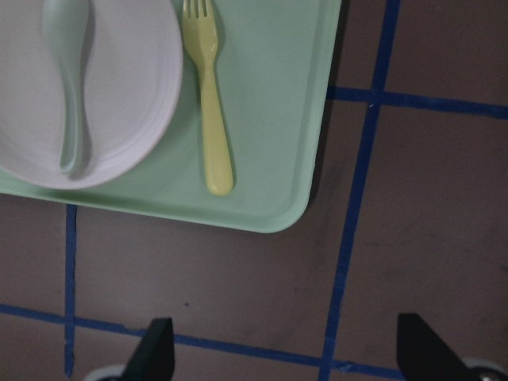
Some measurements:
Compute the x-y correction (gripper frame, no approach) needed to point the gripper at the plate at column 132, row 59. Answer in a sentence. To center the plate at column 132, row 59 on the tool axis, the gripper moves 11.0 cm left and 14.7 cm up.
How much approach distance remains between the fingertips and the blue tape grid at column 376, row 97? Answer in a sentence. The fingertips would draw even with the blue tape grid at column 376, row 97 after a forward move of 13.3 cm.
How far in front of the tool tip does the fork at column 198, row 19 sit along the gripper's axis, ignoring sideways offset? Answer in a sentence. The fingertips would draw even with the fork at column 198, row 19 after a forward move of 13.5 cm.
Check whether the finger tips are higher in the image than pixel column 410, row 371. Yes.
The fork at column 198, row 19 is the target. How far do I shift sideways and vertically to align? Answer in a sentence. Aligning the claw with the fork at column 198, row 19 in the tool frame takes 5.6 cm left and 17.5 cm up.
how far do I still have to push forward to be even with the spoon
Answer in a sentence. The gripper's remaining advance to be level with the spoon is 12.8 cm.
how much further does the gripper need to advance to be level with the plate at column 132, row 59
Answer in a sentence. Along where the gripper points, the separation between its tips and the plate at column 132, row 59 is 14.3 cm.
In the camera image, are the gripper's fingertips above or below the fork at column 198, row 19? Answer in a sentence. In the camera image, the gripper's fingertips are below the fork at column 198, row 19.
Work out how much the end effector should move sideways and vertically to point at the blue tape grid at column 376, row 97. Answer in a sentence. Aligning the claw with the blue tape grid at column 376, row 97 in the tool frame takes 7.8 cm right and 11.6 cm up.
